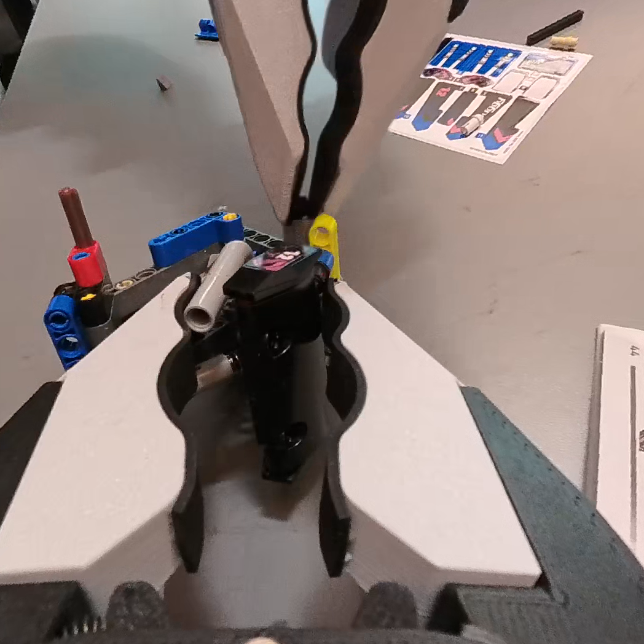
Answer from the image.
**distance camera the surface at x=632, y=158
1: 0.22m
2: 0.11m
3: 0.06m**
1

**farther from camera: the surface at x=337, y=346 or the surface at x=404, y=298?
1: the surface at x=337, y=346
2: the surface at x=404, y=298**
2

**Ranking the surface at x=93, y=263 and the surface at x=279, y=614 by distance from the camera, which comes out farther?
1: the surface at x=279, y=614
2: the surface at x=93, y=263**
1

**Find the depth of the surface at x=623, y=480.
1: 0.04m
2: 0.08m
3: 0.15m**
3

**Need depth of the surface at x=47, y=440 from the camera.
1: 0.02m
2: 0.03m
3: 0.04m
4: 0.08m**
4

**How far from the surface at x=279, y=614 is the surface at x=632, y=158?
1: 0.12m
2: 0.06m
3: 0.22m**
3

